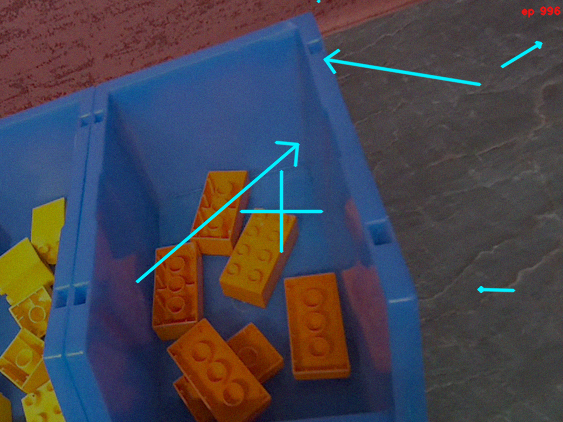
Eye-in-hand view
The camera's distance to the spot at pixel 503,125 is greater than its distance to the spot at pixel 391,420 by 182 mm.
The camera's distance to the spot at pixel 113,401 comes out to 214 mm.
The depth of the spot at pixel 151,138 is 348 mm.
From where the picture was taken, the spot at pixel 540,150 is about 382 mm away.
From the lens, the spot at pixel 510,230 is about 345 mm away.
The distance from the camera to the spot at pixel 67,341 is 195 mm.
